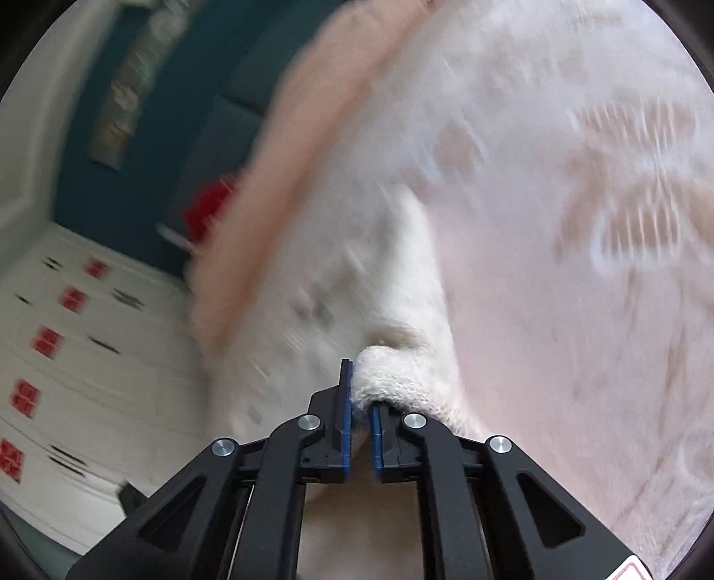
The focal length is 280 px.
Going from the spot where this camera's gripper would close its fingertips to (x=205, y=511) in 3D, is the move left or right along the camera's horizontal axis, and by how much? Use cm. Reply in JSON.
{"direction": "left", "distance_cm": 3.4}

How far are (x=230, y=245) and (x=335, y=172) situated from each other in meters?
0.443

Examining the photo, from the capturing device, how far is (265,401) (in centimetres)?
34.2

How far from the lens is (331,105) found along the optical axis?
0.635 meters

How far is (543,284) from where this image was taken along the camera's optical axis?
10.2 cm

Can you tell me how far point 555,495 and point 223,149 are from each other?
1697 mm

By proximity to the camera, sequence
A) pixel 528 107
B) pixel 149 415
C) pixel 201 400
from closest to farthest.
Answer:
pixel 528 107 → pixel 149 415 → pixel 201 400

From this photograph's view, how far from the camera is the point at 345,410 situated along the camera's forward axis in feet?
0.279

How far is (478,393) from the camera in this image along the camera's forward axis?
11.4 centimetres

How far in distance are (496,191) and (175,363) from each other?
5.775ft

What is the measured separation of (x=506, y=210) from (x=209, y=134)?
166.0cm

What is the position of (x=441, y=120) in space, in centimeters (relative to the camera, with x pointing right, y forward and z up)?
(7.9, 21.6, 17.2)

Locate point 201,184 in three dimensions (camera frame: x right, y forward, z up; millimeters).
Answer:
(-918, 1322, 672)

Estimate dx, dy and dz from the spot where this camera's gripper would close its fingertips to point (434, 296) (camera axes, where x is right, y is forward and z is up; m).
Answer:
(0.039, 0.015, 0.038)

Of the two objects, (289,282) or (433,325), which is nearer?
(433,325)

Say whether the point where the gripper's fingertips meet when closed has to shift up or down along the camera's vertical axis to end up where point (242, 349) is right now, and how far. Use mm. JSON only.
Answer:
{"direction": "down", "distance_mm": 70}

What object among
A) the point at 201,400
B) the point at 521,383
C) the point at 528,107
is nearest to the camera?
the point at 521,383

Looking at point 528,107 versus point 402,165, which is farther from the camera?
point 402,165

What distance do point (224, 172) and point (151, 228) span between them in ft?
2.216

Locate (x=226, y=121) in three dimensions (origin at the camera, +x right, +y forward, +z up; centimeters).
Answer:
(-73.6, 116.4, 99.3)

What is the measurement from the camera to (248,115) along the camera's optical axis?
1170 mm

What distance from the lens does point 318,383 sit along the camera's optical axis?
0.239 meters

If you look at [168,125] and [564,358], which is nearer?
[564,358]

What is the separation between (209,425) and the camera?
2.285ft

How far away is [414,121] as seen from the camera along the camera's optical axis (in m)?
0.262

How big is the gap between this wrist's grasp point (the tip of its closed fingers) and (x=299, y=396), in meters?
0.161

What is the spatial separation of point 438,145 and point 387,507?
0.877 feet
